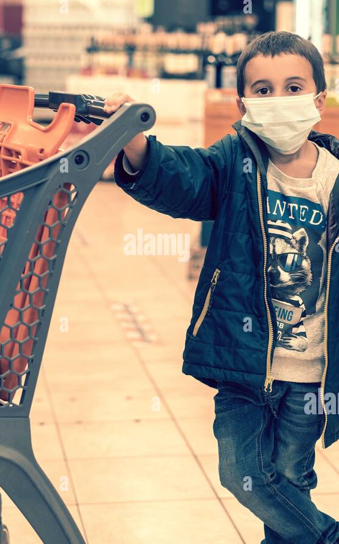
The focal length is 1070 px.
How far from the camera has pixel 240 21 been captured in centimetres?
1220

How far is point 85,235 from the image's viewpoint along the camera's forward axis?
7.65 metres

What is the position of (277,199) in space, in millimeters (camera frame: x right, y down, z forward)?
(218, -146, 2167)

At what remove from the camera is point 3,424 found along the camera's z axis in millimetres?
1927

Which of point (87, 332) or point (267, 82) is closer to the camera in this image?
point (267, 82)

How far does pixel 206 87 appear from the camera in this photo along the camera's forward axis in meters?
6.85

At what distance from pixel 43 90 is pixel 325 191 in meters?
12.2

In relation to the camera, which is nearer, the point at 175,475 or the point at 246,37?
the point at 175,475

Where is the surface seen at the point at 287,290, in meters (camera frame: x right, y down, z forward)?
(0.24, 0.04, 2.18)

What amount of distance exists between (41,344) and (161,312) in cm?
354

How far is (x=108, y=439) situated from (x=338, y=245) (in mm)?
1706

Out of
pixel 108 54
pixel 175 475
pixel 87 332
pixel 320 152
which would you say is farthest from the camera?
pixel 108 54

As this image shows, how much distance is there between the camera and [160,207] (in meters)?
2.14

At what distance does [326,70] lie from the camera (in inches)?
263

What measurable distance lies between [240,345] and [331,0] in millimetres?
10618

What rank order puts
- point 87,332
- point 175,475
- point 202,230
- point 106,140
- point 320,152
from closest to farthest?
point 106,140 < point 320,152 < point 175,475 < point 87,332 < point 202,230

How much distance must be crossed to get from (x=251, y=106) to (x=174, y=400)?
2.09 meters

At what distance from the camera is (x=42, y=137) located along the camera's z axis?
6.68 ft

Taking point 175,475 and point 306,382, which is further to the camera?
point 175,475

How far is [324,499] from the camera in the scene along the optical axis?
312 centimetres

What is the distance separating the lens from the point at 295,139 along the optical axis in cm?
216

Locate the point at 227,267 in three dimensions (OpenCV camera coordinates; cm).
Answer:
(12, -1, 216)

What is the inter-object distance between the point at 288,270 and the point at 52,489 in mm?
639
